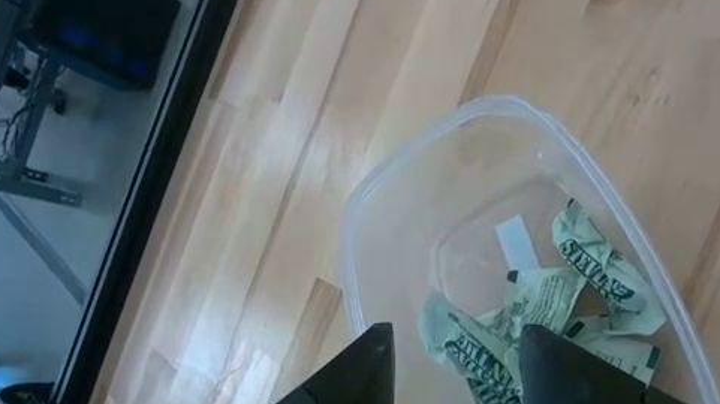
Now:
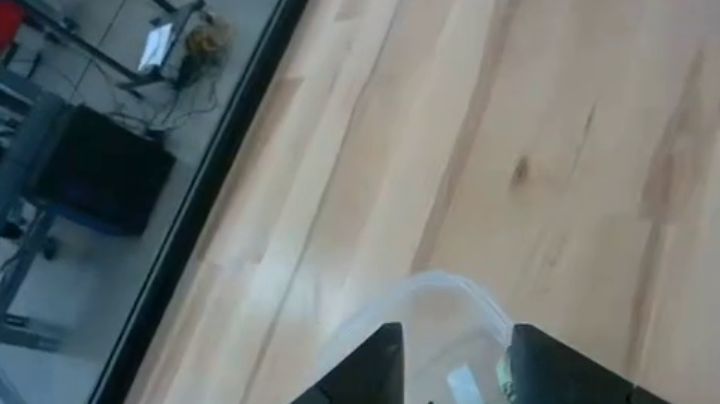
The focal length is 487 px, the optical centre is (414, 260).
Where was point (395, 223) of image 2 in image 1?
[440, 52]
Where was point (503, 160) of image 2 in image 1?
out of view
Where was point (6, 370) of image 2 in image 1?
[32, 220]
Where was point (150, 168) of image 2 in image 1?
[154, 12]
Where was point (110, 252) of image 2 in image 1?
[120, 107]
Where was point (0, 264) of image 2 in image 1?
[11, 115]
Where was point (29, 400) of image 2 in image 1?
[60, 252]
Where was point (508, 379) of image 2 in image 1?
[569, 233]
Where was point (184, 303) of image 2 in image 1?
[198, 146]
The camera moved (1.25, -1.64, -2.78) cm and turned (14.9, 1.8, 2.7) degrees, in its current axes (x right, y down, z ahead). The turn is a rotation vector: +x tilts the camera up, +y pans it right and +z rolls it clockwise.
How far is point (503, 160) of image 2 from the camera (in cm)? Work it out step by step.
Match in image 1: out of view, so can't triangulate
Estimated depth ≈ 25.4 cm
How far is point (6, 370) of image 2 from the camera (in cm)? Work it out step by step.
Match in image 1: (32, 220)
Lens distortion: small
Corrected for the turn = (32, 220) rotated by (-14.9, -1.8, -2.7) degrees = (1, 368)
Parallax in x = 1 − 6 = -5 px, too small to triangulate
Estimated depth ≈ 259.4 cm
